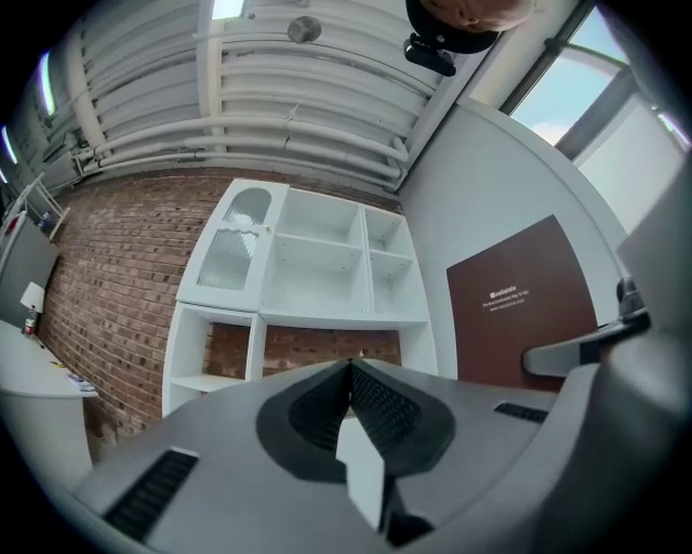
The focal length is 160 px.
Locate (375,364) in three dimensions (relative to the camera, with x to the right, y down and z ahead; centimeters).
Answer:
(1.9, 5.8, 10.0)

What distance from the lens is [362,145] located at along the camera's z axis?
3.455 ft

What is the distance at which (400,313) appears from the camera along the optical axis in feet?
2.824

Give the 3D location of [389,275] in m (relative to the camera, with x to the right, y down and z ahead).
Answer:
(0.259, -0.011, 0.960)

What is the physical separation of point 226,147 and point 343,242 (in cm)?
135.1

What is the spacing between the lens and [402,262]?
2.715ft

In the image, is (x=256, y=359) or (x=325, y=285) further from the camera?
(x=325, y=285)

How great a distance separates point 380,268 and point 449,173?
0.951 m

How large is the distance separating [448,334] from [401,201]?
1325 millimetres

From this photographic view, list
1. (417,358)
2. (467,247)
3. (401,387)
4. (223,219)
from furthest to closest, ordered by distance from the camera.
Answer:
1. (467,247)
2. (417,358)
3. (223,219)
4. (401,387)

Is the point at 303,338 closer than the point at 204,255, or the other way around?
the point at 204,255

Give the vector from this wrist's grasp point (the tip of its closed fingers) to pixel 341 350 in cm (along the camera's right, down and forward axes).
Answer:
(-3.6, 32.2, 68.7)

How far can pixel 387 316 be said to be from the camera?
0.620 meters

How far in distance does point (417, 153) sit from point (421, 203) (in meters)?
0.509

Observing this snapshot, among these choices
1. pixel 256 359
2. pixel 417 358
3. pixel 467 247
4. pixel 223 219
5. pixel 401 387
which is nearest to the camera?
pixel 401 387

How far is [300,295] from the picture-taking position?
792mm

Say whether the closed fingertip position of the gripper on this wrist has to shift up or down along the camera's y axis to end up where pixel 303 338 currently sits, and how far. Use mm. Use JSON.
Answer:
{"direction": "down", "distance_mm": 249}

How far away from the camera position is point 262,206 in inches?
25.67

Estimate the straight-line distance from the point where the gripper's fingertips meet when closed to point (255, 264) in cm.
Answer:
53.5

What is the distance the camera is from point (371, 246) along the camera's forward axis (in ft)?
3.587

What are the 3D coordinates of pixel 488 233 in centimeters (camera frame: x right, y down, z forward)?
(79.7, -24.9, 73.3)

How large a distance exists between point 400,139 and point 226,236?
176.2 centimetres

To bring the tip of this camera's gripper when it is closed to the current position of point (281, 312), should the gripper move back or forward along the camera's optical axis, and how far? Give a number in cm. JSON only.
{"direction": "forward", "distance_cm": 39.3}

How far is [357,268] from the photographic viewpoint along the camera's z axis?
76.6 cm

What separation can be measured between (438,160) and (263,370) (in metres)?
1.866

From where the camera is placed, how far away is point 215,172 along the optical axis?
1067mm
